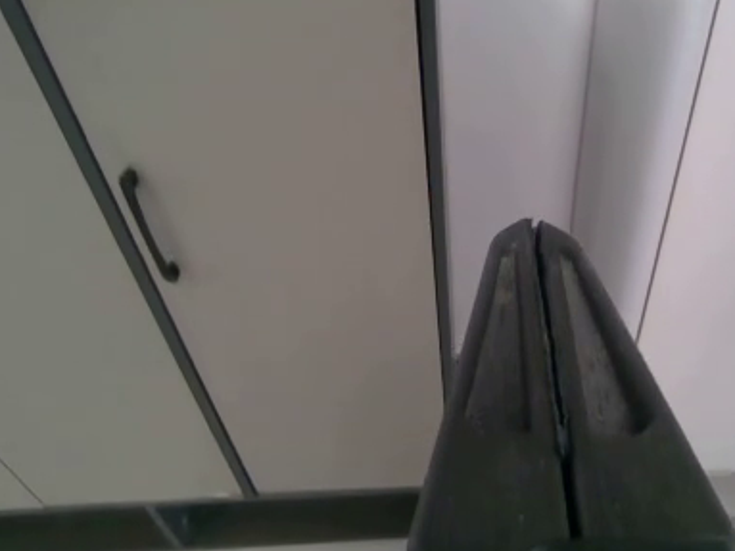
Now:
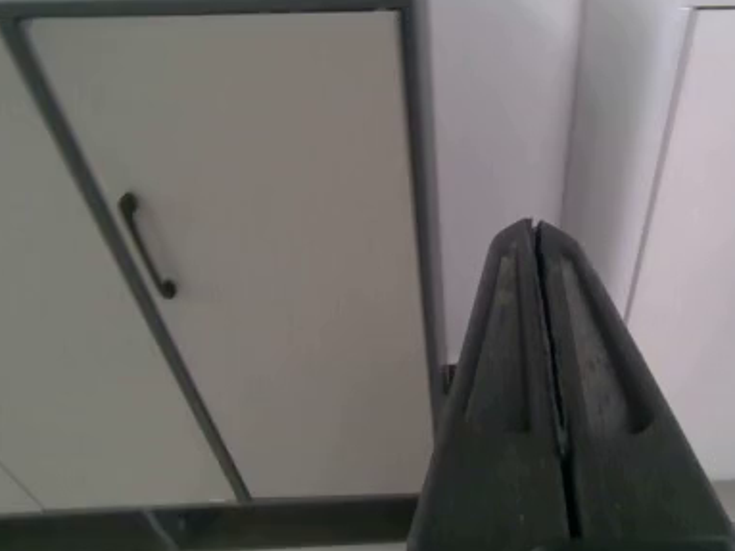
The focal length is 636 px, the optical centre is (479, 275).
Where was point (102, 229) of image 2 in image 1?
[103, 207]
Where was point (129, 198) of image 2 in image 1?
[130, 175]
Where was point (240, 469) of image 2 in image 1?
[245, 462]
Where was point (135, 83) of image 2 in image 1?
[136, 49]
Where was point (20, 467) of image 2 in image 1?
[19, 462]
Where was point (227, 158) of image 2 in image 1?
[232, 130]
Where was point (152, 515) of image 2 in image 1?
[155, 511]
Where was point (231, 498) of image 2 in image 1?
[236, 492]
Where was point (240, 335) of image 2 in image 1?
[246, 320]
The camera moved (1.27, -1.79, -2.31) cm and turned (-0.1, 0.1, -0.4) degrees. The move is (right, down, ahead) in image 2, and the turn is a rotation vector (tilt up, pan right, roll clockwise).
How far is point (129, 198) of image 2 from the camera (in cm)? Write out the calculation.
Same point in image 1: (130, 175)
Lens distortion: small
Without the rotation = (130, 175) rotated by (0.1, -0.1, 0.4) degrees = (129, 171)
Parallax in y = 171 - 198 = -27 px
Pixels from centre = 171 - 275 = -104 px
Depth = (focal length * move down - pixels from centre * move ahead) / parallax = (636 * (-1.79) - (-104) * (-2.31)) / (-27) = (-1138.44 - 240.24) / (-27) = -1378.68 / (-27) = 51.1 cm
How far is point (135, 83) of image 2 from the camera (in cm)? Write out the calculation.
Same point in image 1: (136, 49)
Lens distortion: small
Without the rotation = (136, 49) rotated by (0.1, -0.1, 0.4) degrees = (136, 45)
Parallax in y = 45 - 83 = -38 px
Pixels from centre = 45 - 275 = -230 px
Depth = (focal length * move down - pixels from centre * move ahead) / parallax = (636 * (-1.79) - (-230) * (-2.31)) / (-38) = (-1138.44 - 531.3) / (-38) = -1669.74 / (-38) = 43.9 cm
